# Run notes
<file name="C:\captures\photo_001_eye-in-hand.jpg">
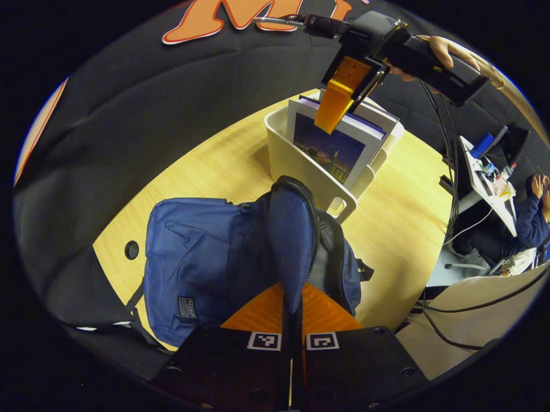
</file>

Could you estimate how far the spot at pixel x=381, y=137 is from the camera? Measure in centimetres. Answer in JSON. {"value_cm": 20.5}
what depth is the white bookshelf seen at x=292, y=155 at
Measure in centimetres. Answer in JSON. {"value_cm": 29.2}
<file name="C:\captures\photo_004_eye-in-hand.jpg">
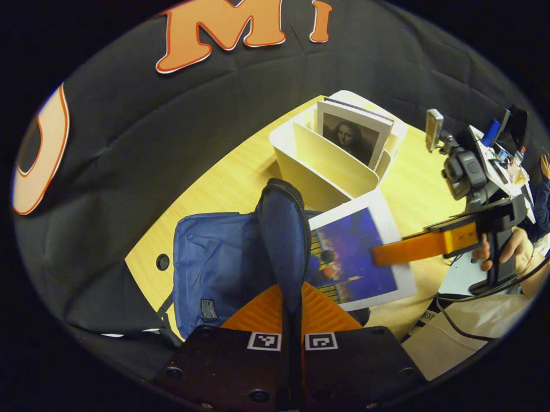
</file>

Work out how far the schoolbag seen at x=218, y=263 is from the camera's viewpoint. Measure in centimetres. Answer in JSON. {"value_cm": 33.1}
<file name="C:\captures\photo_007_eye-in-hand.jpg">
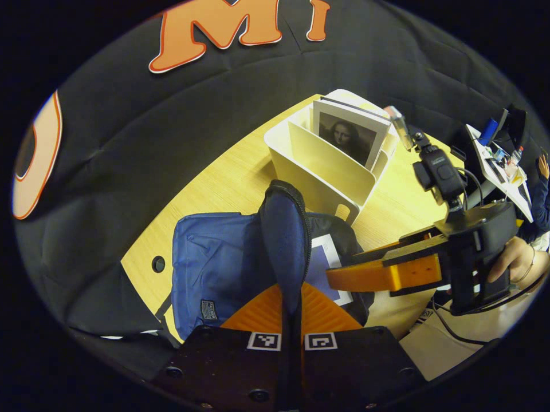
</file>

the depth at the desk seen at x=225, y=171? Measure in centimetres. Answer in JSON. {"value_cm": 49.8}
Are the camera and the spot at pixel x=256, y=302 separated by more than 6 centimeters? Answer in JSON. {"value": true}
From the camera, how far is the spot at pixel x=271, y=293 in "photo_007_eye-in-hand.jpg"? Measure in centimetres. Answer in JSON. {"value_cm": 11.8}
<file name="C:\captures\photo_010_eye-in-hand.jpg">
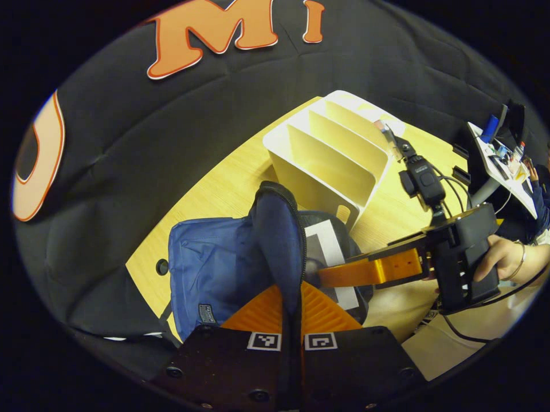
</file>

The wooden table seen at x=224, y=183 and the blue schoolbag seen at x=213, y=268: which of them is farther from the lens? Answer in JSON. {"value": "wooden table"}
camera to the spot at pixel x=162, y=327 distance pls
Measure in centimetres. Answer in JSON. {"value_cm": 31.3}
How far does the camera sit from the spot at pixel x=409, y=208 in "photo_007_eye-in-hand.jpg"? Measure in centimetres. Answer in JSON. {"value_cm": 36.9}
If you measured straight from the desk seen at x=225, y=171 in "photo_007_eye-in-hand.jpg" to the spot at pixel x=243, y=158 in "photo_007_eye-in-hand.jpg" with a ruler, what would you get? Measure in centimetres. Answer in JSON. {"value_cm": 7.2}
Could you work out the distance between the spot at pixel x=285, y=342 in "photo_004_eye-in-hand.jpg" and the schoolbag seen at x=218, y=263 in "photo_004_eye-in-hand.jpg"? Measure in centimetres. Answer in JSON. {"value_cm": 29.9}
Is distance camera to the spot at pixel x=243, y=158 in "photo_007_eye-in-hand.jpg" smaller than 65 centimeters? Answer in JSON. {"value": true}
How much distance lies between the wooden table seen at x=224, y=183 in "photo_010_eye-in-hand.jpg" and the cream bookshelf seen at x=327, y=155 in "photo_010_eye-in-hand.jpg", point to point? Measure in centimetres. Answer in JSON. {"value_cm": 29.6}
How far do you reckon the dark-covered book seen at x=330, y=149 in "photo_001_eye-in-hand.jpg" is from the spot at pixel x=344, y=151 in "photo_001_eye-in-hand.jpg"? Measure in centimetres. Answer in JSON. {"value_cm": 2.5}
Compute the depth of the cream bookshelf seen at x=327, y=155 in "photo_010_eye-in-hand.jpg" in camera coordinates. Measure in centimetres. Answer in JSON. {"value_cm": 33.3}
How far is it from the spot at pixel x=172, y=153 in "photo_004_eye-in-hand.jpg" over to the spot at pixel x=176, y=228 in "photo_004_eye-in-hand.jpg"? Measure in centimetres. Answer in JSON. {"value_cm": 20.6}
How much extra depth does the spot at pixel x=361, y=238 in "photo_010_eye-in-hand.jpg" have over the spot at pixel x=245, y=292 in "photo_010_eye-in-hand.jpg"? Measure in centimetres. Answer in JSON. {"value_cm": 6.4}
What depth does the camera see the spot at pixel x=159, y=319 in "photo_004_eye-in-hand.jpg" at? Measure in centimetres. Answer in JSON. {"value_cm": 32.2}
